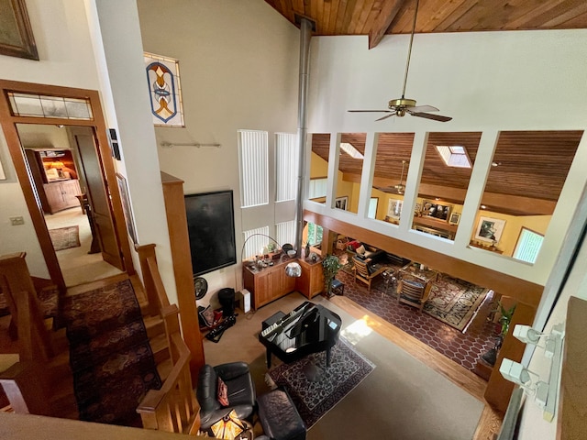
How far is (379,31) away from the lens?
3.90 meters

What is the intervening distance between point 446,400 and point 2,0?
26.5 ft

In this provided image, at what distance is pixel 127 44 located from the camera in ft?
7.72

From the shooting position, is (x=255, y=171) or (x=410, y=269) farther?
(x=410, y=269)

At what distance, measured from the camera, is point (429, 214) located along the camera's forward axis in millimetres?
9812

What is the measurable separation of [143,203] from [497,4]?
4.75m

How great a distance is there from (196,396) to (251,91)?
219 inches

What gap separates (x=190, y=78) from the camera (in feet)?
14.4

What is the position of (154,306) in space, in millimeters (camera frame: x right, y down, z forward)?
(-1790, 1116, 3051)

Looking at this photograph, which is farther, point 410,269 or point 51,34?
point 410,269

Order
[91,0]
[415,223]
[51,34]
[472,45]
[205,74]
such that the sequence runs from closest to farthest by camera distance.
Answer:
[91,0], [51,34], [472,45], [205,74], [415,223]

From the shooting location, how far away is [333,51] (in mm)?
5137

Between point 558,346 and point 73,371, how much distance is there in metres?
3.68

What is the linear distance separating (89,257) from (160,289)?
259cm

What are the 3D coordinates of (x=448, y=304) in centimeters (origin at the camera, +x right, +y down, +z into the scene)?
(445, 244, 681)

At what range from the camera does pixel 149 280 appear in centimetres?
294

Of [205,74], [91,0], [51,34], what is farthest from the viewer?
[205,74]

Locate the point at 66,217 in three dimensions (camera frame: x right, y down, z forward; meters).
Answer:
(-5.76, -0.06, 6.01)

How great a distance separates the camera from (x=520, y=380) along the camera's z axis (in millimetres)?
1140

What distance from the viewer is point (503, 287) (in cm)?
360

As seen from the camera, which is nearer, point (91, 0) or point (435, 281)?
point (91, 0)

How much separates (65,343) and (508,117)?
6122 mm

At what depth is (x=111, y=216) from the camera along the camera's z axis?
362cm
